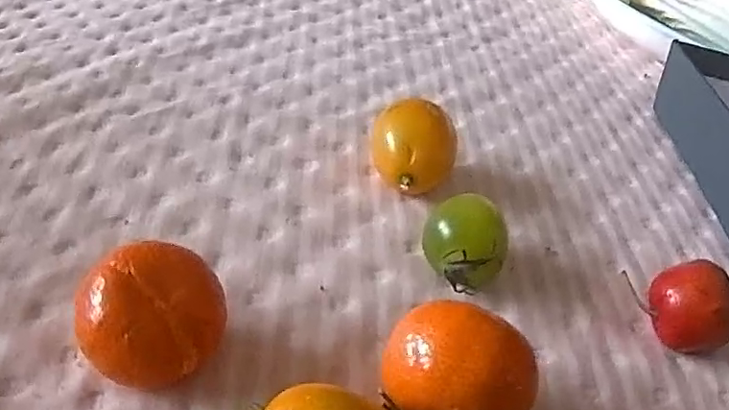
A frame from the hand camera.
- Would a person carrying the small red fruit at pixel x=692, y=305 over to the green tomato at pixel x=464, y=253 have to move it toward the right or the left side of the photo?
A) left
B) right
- A
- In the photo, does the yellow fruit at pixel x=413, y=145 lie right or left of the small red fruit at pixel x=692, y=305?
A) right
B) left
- B
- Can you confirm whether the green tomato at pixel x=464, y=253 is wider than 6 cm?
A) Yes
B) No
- B
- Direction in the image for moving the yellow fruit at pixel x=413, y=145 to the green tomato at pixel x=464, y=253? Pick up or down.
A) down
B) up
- A
